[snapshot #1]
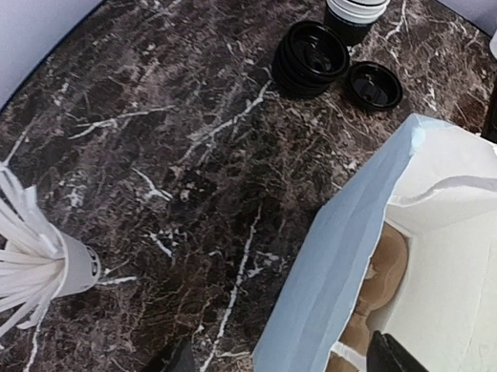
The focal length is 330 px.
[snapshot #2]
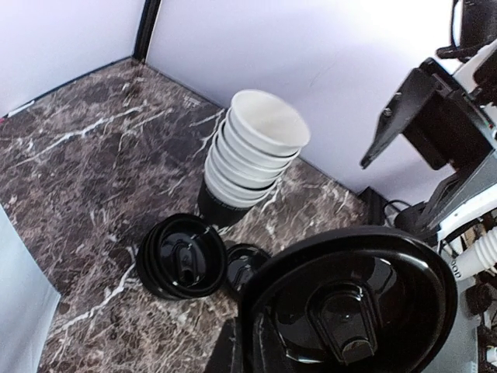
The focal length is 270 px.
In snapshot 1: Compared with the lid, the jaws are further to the left in the image.
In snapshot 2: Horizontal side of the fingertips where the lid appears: right
